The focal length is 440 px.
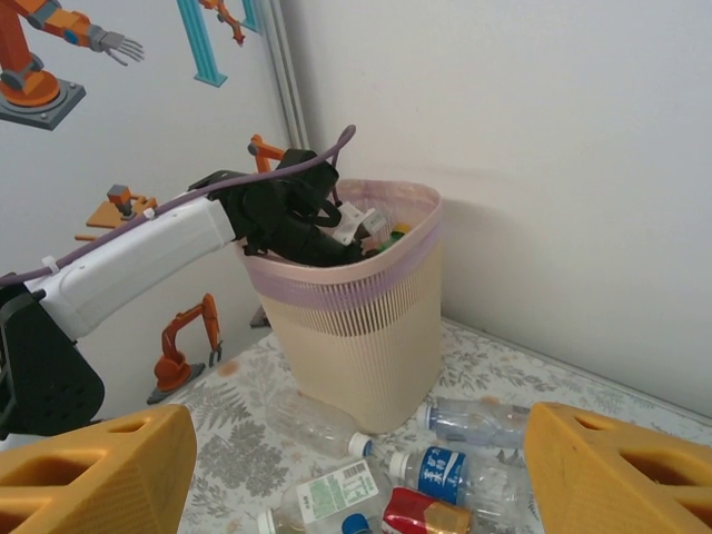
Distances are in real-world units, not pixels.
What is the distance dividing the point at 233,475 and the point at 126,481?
62.6cm

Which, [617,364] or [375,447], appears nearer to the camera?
[375,447]

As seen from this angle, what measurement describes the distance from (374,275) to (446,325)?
381 millimetres

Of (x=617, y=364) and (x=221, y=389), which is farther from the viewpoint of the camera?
(x=221, y=389)

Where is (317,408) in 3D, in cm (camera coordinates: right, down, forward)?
(-6.0, 21.7, 66.6)

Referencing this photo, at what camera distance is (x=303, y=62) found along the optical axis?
2.891 ft

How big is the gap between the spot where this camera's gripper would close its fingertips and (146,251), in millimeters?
369

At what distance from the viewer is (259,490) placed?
1.941 ft

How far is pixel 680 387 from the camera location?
62.9 centimetres

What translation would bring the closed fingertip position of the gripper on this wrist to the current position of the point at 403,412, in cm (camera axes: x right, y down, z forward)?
(6.7, 17.8, 54.4)

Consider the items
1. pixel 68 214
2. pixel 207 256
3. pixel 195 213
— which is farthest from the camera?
pixel 207 256

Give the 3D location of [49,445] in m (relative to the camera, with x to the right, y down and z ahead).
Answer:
(-0.051, 0.030, 0.073)

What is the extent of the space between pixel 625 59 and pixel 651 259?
257mm

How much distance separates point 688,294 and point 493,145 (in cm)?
33.2

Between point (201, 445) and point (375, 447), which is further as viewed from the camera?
point (201, 445)

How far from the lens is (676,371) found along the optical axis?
2.039 ft

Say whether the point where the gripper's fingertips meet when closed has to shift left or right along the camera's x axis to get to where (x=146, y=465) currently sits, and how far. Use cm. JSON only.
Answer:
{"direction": "left", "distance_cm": 3.7}

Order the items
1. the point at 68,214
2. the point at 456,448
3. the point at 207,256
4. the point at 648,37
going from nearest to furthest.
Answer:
the point at 648,37 → the point at 456,448 → the point at 68,214 → the point at 207,256

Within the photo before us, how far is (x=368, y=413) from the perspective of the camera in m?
0.619

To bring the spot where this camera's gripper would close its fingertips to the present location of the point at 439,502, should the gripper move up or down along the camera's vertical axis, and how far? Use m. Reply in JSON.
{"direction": "down", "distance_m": 0.228}

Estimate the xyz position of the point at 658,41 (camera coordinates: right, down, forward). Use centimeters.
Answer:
(33.2, -24.8, 47.9)

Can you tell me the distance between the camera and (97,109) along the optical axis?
0.648 meters

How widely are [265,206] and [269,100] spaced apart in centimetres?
47.3

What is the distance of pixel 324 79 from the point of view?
2.826 ft

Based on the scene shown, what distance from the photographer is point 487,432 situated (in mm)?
586

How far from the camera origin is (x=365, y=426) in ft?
2.095

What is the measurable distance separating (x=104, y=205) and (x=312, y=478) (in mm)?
521
